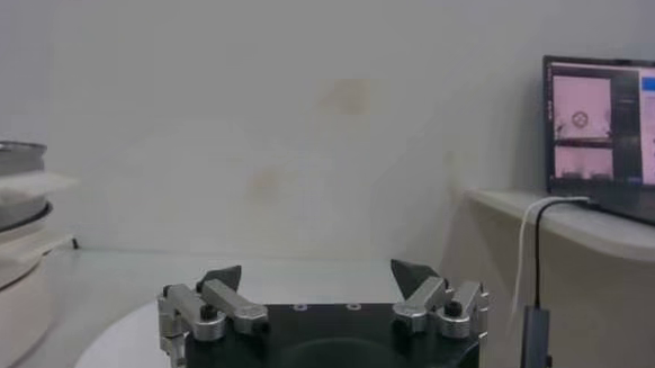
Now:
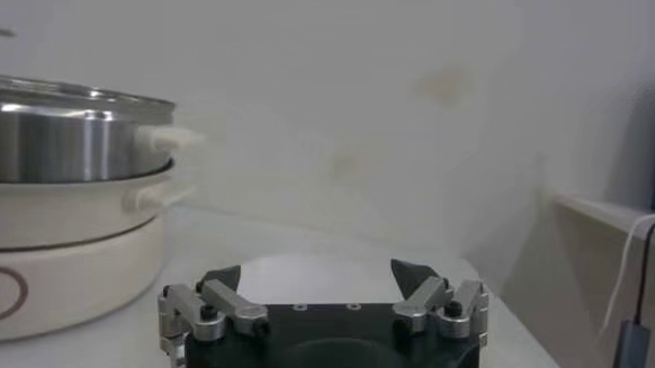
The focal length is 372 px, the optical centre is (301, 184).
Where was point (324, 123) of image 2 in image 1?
[234, 147]
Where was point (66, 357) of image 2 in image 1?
out of view
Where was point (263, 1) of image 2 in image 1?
[156, 32]
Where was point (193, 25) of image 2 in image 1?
[85, 62]
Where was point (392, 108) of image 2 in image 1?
[299, 125]
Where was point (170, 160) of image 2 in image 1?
[47, 205]
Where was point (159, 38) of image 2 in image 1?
[50, 79]
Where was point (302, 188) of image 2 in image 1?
[221, 216]
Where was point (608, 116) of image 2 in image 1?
[500, 111]
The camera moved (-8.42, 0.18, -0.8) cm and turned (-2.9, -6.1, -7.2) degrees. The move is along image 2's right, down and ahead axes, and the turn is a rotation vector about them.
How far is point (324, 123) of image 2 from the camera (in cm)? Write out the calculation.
In image 1: (234, 147)
Lens distortion: small
Corrected for the turn = (234, 147) rotated by (2.9, 6.1, 7.2) degrees = (280, 123)
Shift in x = 280 − 324 = -44 px
Pixels from centre = 280 − 301 = -21 px
Depth = (focal length × move right − pixels from centre × move ahead) ÷ shift = (372 × (-8.42) − (-21) × (-0.8)) ÷ (-44) = (-3132.24 − 16.8) ÷ (-44) = -3149.04 ÷ (-44) = 71.6 cm
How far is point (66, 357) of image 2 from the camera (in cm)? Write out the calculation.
In image 1: out of view, so can't triangulate
Estimated depth ≈ 32.4 cm
